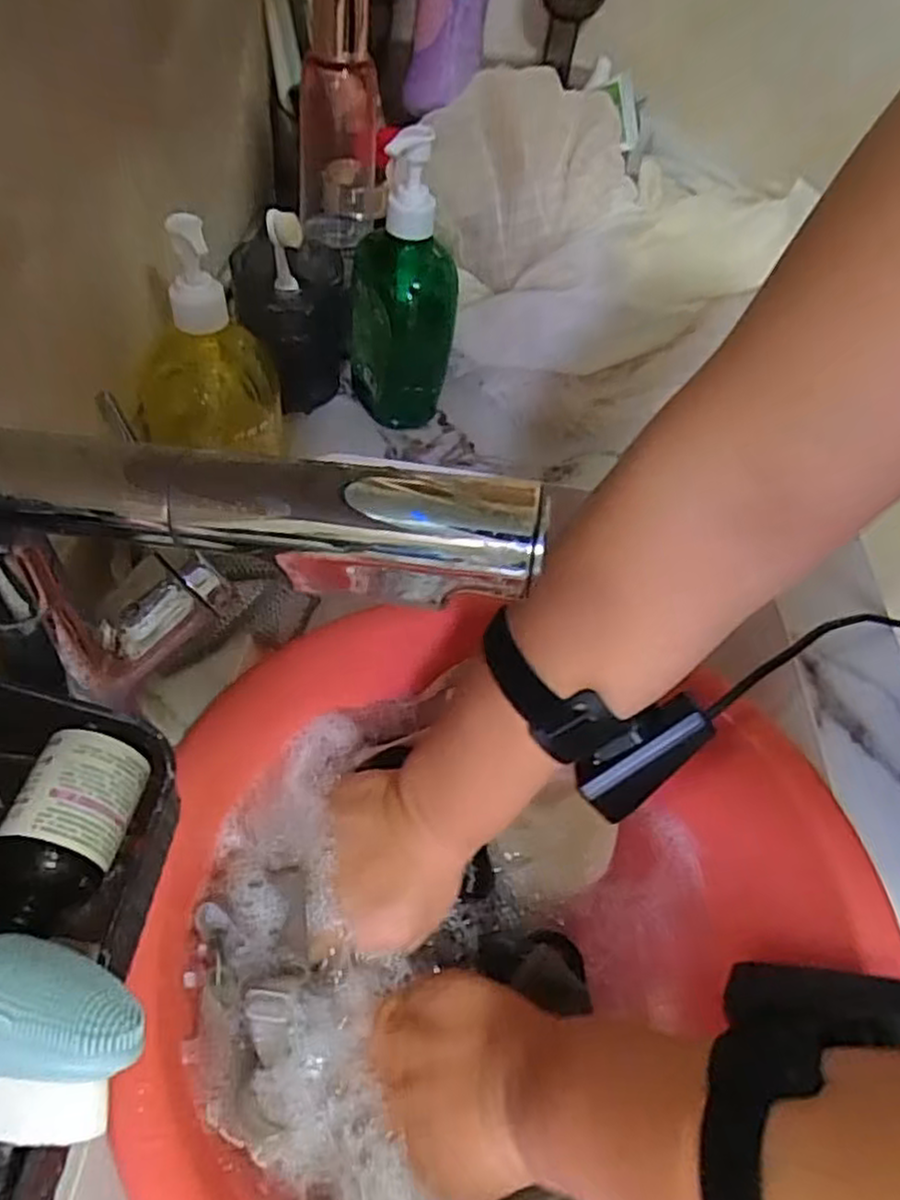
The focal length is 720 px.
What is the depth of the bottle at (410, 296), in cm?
50.3
